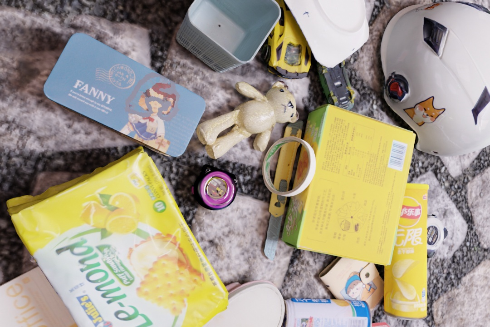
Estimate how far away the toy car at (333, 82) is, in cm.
64.4
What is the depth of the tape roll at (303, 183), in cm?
59.2
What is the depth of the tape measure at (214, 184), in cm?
57.0
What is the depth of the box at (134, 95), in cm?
50.8
